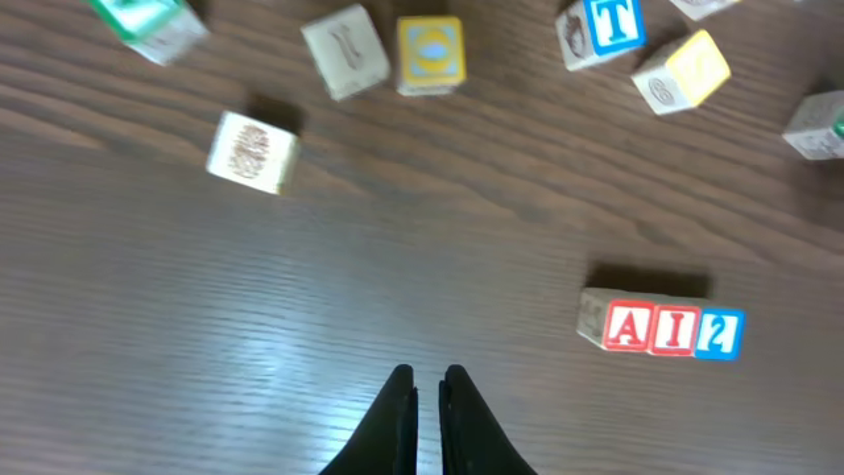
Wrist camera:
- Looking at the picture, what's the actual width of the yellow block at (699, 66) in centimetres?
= 2.8
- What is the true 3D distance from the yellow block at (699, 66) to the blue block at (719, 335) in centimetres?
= 15.4
